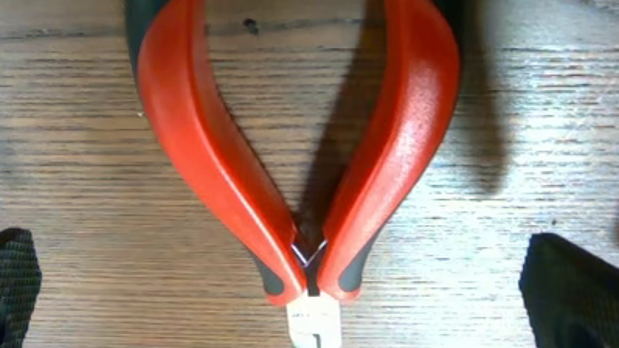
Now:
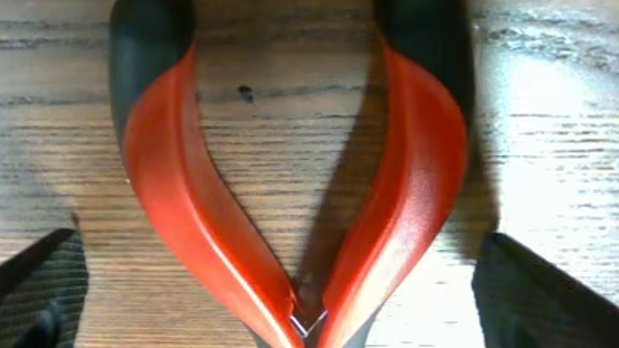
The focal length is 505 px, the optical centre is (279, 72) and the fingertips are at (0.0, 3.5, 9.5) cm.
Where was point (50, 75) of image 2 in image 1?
[67, 8]
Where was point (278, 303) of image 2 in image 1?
[281, 233]
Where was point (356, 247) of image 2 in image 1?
[355, 176]
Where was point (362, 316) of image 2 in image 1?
[360, 241]
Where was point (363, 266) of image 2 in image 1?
[362, 191]
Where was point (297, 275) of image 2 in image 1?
[298, 210]
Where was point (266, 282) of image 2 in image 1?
[271, 213]
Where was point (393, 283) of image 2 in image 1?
[390, 206]
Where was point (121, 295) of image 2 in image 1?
[131, 230]
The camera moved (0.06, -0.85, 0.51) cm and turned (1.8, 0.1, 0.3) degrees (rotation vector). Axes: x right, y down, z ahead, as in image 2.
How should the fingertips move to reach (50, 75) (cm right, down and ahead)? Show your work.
Same point in image 1: (67, 8)
Lens distortion: small
With the camera's turn undone = (67, 8) rotated by (-1.8, -0.1, -0.3) degrees = (66, 25)
Parallax in y = 25 - 75 = -50 px
Pixels from centre = 25 - 72 = -47 px
Depth = (focal length · move down - pixels from centre · move ahead) / parallax = (505 · (-0.85) - (-47) · 0.51) / (-50) = (-429.25 - (-23.97)) / (-50) = -405.28 / (-50) = 8.1 cm
Right of the camera = (x - centre x) · depth / focal length = (50 - 279) · 8.1 / 505 = -3.7 cm
Down from the camera = (y - centre y) · depth / focal length = (75 - 72) · 8.1 / 505 = 0.0 cm
Offset = (right, down, depth) - fingertips = (-3.7, 0.0, 8.1) - (0.0, 3.5, 9.5) = (-3.7, -3.5, -1.4) cm
If I closed now, would that point be between the fingertips? no
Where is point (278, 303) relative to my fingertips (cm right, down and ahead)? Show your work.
Same point in image 1: (281, 233)
Lens distortion: small
With the camera's turn undone = (281, 233) rotated by (-1.8, -0.1, -0.3) degrees = (281, 251)
Parallax in y = 251 - 303 = -52 px
Pixels from centre = 251 - 72 = 179 px
Depth = (focal length · move down - pixels from centre · move ahead) / parallax = (505 · (-0.85) - 179 · 0.51) / (-52) = (-429.25 - 91.29) / (-52) = -520.54 / (-52) = 10.0 cm
Right of the camera = (x - centre x) · depth / focal length = (278 - 279) · 10.0 / 505 = 0.0 cm
Down from the camera = (y - centre y) · depth / focal length = (303 - 72) · 10.0 / 505 = 4.6 cm
Offset = (right, down, depth) - fingertips = (0.0, 4.6, 10.0) - (0.0, 3.5, 9.5) = (0.0, 1.1, 0.5) cm
If I closed now, would that point be between the fingertips? maybe
